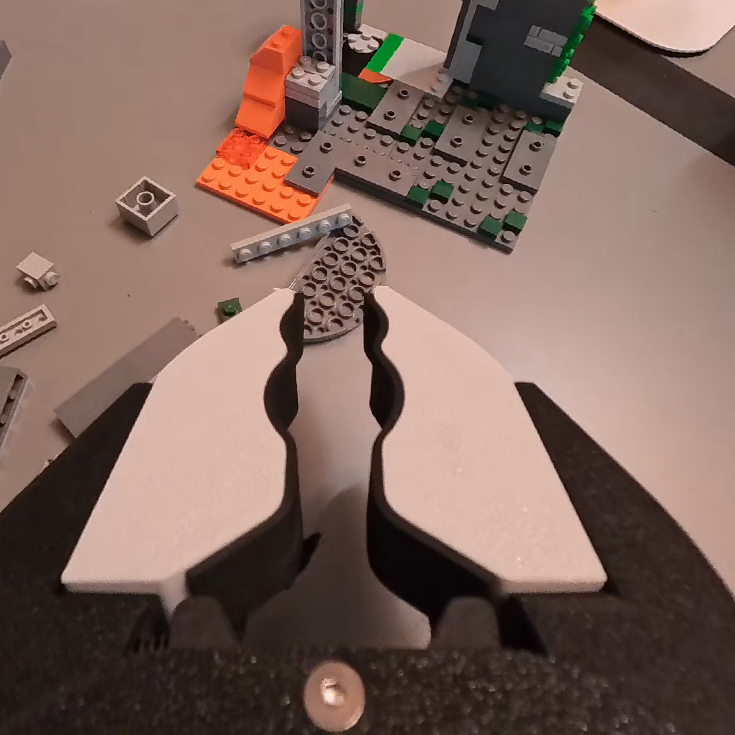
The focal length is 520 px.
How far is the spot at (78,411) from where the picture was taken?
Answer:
15.8 centimeters
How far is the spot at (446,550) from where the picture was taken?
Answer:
6.9 centimeters
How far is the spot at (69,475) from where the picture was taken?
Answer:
7.5 centimeters
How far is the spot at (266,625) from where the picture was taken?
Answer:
15.1 centimeters
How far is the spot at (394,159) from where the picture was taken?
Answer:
22.1 centimeters
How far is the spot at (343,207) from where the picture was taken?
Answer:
19.6 centimeters
